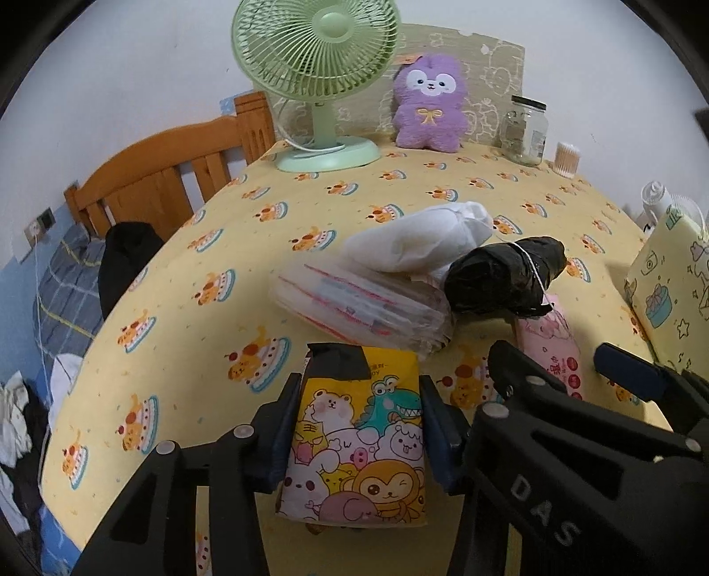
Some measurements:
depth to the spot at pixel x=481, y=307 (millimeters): 129
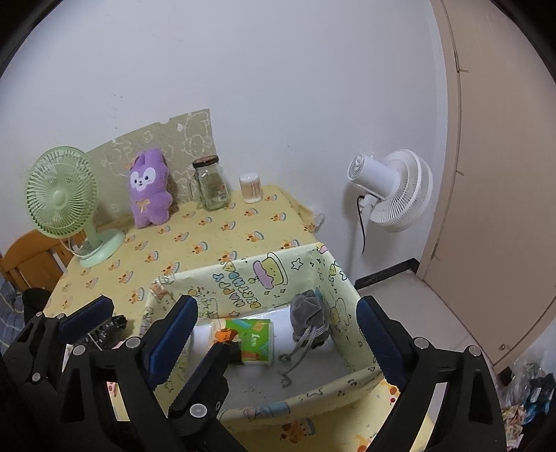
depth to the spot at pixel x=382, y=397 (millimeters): 154
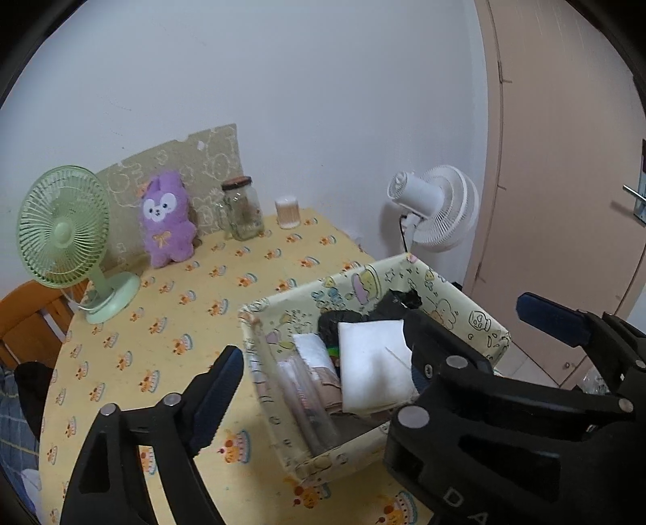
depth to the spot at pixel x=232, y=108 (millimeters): 474
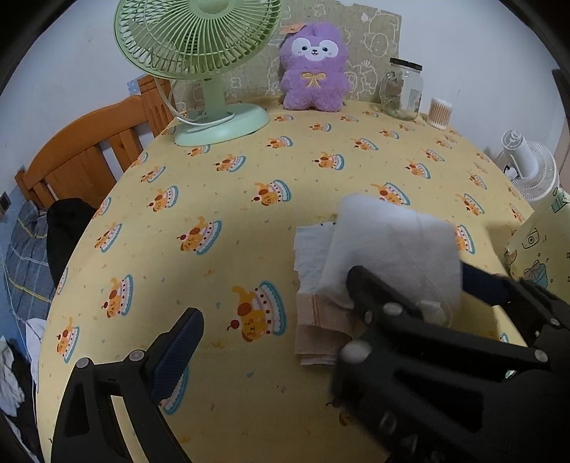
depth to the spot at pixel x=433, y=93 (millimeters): 384
